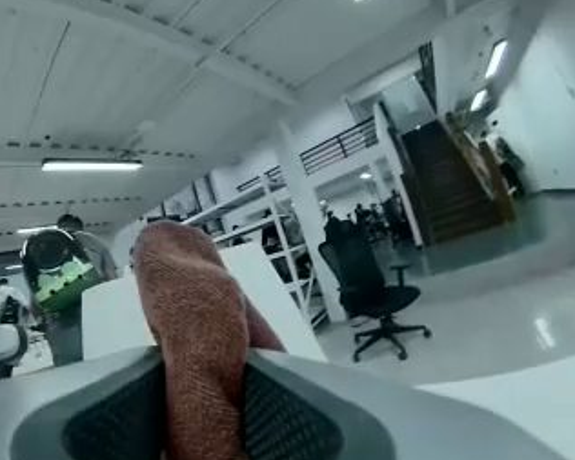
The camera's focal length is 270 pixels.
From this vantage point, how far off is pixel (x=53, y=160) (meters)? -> 2.05 meters
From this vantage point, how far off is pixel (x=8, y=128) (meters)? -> 1.67 meters
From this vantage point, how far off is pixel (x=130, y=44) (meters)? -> 1.65 meters
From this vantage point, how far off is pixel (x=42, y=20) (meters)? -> 1.03 meters
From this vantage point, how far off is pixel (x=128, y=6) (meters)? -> 1.30 meters
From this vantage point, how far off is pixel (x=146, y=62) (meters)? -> 1.92 meters
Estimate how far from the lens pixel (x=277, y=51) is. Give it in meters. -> 2.53 meters
